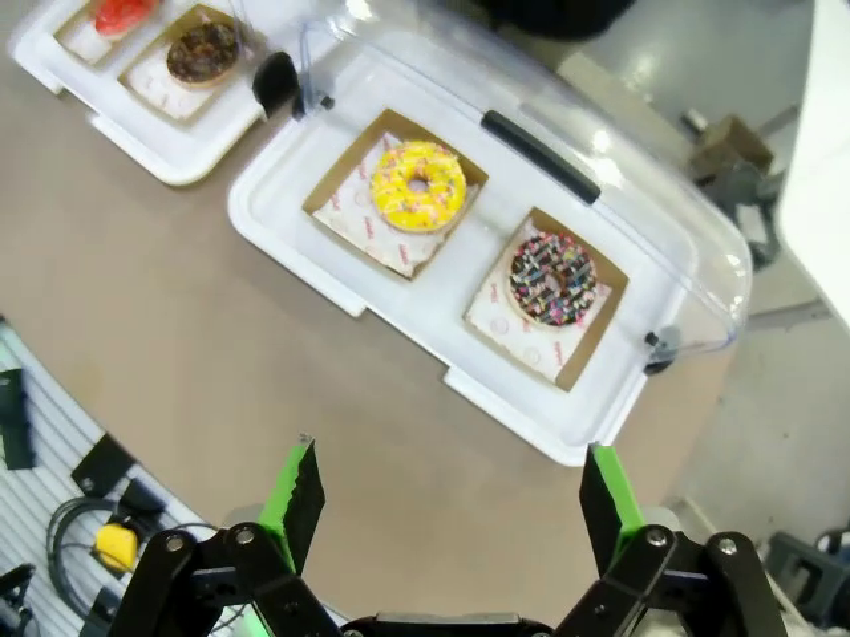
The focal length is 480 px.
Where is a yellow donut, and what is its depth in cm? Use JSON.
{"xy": [412, 211], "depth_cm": 45.0}
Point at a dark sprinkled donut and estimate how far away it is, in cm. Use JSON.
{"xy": [205, 52], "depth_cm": 44.7}
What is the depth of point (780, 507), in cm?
143.6
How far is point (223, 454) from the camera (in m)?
0.433
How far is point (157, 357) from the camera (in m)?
0.433
